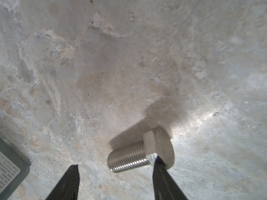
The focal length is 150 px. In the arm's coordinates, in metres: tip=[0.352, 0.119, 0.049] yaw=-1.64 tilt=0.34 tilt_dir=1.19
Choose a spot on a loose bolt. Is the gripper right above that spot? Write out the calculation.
Loose bolt: at (138, 155)
Going straight down, the gripper lands at: (127, 138)
Gap right in the image: about 0.012 m
Gap up in the image: about 0.000 m
Image right, in the arm's axes = (cos(yaw), sin(yaw)) = (cos(-1.64), sin(-1.64)) = (-0.069, -0.998)
Image up, in the arm's axes = (-sin(yaw), cos(yaw)) = (0.998, -0.069)
Move = gap right * image right + gap up * image up = 0.012 * (-0.069, -0.998) + 0.000 * (0.998, -0.069) = (-0.001, -0.012) m
Goal = tip + move = (0.352, 0.119) + (-0.001, -0.012) = (0.351, 0.107) m
Length of the move = sqrt((-0.001)^2 + (-0.012)^2) = 0.012 m
Lined up (within 0.02 m)? 0.012 < 0.02, so yes
